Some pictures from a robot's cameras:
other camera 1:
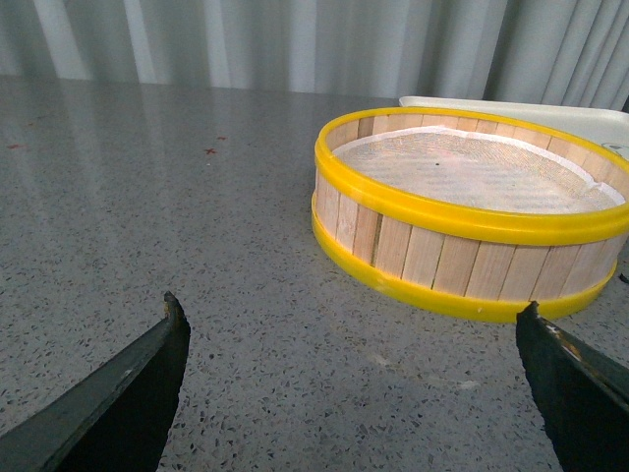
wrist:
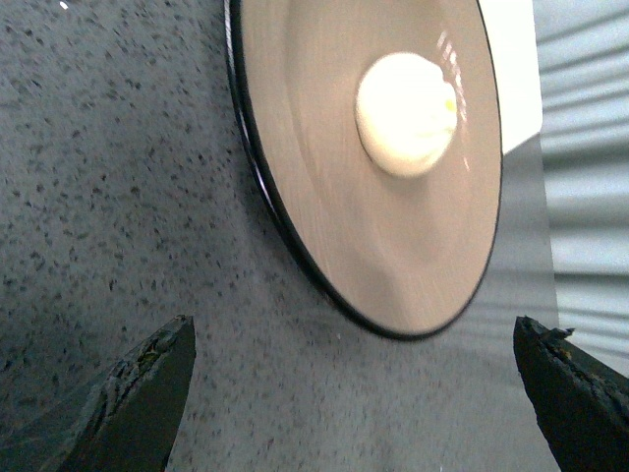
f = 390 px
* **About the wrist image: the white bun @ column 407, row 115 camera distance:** 17.1 centimeters
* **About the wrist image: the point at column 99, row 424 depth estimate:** 6.4 centimeters
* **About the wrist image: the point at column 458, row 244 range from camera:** 23.0 centimeters
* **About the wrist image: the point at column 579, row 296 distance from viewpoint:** 60.6 centimeters
